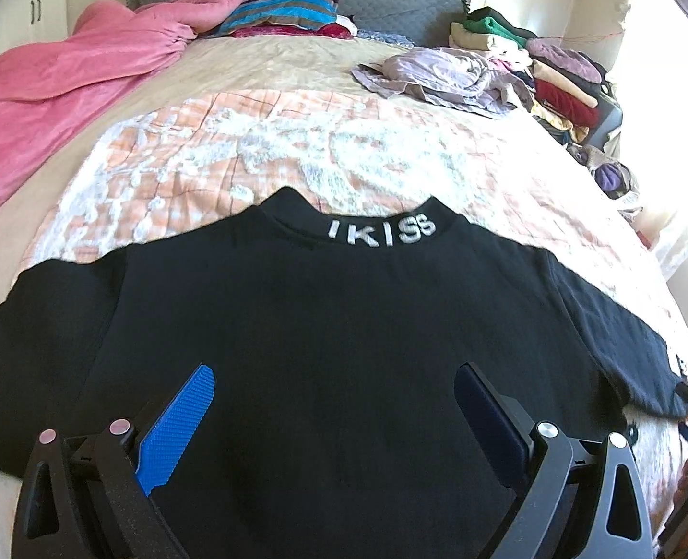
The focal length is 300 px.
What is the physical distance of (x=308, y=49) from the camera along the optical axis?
0.782 metres

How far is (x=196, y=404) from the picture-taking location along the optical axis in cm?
9.0

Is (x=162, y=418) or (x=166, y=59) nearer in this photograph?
(x=162, y=418)

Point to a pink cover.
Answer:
(45, 90)

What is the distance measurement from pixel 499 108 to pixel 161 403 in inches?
33.54

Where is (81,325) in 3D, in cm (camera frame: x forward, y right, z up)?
(12.6, -16.0, -2.7)

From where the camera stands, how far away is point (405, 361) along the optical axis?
0.529ft

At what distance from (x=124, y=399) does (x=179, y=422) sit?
2.96 inches

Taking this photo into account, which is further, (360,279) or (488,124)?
(488,124)

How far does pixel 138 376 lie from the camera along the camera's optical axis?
0.409 ft

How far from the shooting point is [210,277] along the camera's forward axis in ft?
0.552

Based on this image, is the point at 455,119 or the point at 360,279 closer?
the point at 360,279

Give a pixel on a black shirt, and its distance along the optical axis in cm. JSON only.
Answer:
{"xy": [332, 344], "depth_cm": 16.0}

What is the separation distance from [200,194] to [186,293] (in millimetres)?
113

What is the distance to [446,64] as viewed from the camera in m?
0.544

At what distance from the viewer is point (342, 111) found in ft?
1.277

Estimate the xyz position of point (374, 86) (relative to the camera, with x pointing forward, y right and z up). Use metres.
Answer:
(0.519, 0.068, 0.400)

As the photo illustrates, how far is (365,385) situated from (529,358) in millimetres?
124

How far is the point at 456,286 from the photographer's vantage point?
0.652 ft
